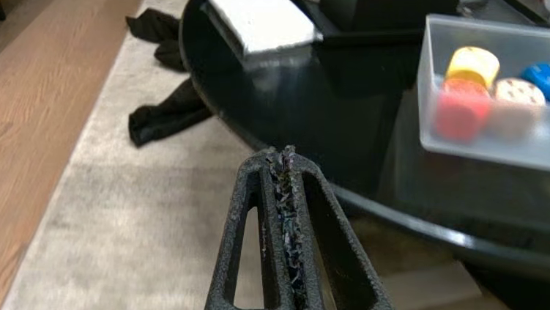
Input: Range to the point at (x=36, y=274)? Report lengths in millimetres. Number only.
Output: 835
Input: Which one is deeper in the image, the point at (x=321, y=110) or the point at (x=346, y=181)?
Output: point at (x=321, y=110)
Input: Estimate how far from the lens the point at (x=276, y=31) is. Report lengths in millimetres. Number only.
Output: 652
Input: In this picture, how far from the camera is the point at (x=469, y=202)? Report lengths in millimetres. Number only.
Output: 465
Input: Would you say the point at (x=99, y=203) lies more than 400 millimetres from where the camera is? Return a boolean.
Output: True
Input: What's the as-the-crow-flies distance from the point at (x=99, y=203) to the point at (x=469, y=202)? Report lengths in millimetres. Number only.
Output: 755
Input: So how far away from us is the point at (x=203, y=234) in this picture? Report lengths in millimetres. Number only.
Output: 937
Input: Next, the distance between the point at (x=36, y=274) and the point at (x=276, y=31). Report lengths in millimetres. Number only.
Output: 606
